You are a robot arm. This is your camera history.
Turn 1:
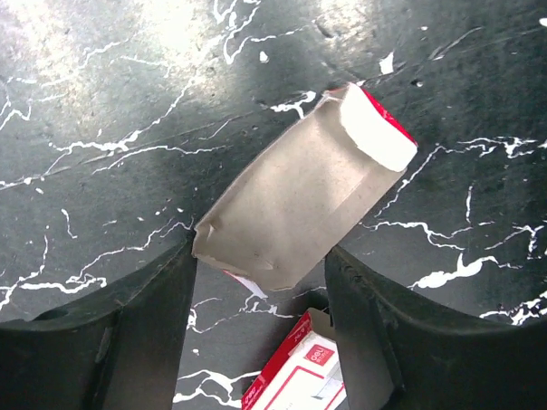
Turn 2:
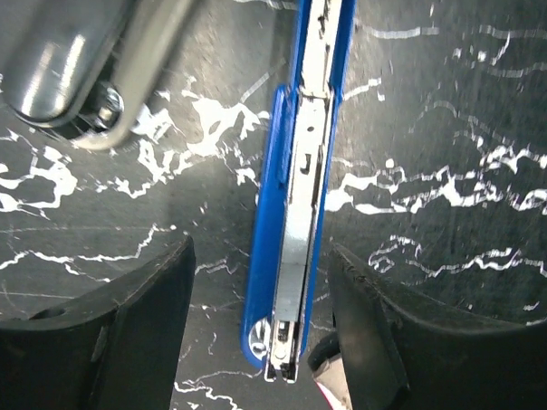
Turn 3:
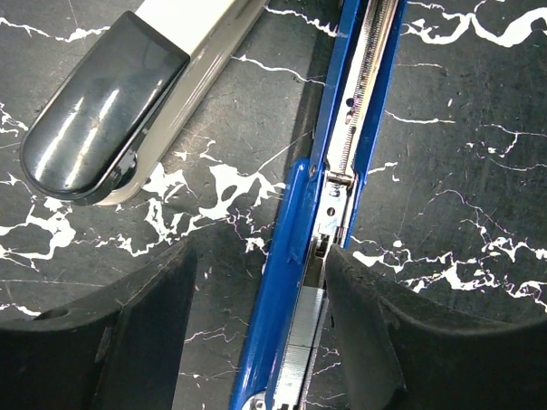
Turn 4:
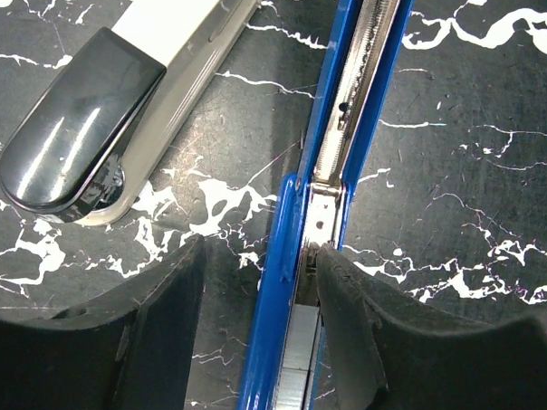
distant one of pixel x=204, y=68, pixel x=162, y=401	pixel x=204, y=68
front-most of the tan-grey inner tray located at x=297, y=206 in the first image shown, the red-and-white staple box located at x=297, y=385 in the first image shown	the tan-grey inner tray
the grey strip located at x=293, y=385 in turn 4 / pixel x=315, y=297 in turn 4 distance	4.2 centimetres
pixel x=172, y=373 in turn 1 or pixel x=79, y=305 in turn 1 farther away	pixel x=172, y=373 in turn 1
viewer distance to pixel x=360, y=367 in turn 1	9.4 centimetres
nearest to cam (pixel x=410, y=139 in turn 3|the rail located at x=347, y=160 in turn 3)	the rail located at x=347, y=160 in turn 3
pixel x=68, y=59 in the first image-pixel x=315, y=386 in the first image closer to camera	pixel x=68, y=59 in the first image
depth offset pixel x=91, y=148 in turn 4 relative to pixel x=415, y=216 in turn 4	-7.8 centimetres
